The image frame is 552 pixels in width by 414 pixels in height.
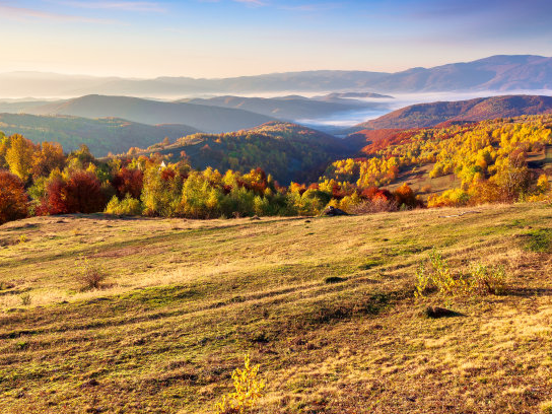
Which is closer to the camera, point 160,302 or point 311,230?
point 160,302

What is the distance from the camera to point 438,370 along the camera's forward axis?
403 inches

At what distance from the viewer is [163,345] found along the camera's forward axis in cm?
1308

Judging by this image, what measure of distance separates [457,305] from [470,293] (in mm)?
1529

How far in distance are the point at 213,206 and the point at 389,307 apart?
198ft

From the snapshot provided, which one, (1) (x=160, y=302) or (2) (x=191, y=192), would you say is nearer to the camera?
(1) (x=160, y=302)

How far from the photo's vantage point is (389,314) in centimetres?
1512

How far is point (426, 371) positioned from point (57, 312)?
57.3ft

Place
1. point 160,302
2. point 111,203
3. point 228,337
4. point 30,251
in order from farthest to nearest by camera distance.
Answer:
point 111,203, point 30,251, point 160,302, point 228,337

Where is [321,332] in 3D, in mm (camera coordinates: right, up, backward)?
(1957, -5497, -13890)

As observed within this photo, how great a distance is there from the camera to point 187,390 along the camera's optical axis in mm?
10238

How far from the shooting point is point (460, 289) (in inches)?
640

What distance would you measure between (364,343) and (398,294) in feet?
16.1

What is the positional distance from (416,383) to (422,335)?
3560 millimetres

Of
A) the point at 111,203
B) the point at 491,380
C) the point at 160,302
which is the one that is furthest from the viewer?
the point at 111,203

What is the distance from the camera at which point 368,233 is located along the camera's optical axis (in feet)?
105

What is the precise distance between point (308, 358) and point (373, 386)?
110 inches

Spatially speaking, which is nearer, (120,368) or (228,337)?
(120,368)

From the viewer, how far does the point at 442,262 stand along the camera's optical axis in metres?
17.4

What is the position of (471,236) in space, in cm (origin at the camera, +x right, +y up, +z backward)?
(1524, -236, -2534)

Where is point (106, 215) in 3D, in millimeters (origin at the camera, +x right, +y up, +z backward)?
(-33848, -1761, -61251)

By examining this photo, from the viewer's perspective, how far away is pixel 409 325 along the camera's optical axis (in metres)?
13.9

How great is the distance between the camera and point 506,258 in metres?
19.3
